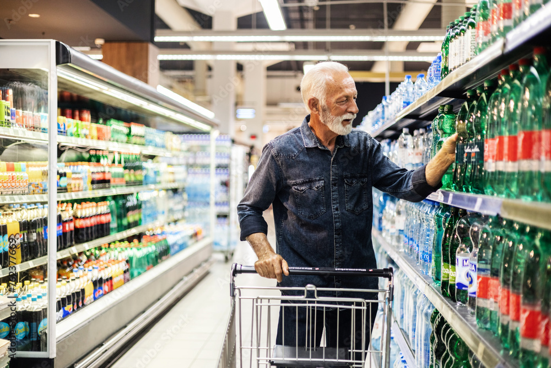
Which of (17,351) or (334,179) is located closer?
(334,179)

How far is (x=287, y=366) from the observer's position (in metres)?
1.96

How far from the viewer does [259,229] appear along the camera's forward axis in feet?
7.16

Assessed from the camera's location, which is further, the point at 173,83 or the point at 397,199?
the point at 173,83

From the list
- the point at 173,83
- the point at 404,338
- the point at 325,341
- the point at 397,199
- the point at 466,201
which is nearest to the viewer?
the point at 466,201

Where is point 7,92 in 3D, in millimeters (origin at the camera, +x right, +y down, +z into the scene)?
(-1819, -622, 3068)

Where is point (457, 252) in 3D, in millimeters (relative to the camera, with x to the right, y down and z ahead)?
(721, 274, 1792)

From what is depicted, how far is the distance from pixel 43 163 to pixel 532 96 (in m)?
2.94

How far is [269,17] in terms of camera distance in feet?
21.0

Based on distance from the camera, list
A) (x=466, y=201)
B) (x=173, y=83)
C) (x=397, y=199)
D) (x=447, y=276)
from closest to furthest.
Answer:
1. (x=466, y=201)
2. (x=447, y=276)
3. (x=397, y=199)
4. (x=173, y=83)

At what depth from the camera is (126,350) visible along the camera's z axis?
13.2 ft

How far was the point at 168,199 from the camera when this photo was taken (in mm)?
6531

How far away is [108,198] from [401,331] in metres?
3.29

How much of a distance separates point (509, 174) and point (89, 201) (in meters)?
4.23

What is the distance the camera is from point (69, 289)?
11.5 ft

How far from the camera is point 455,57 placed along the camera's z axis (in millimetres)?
1835

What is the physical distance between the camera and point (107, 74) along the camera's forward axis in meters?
3.50

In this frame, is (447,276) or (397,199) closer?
(447,276)

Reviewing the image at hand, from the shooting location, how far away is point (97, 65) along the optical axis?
334cm

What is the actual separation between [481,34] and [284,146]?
3.47 ft

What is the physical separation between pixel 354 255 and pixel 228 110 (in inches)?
438

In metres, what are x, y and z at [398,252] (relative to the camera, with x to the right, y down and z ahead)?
(0.79, 0.44, 2.89)

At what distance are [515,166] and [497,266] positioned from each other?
37cm
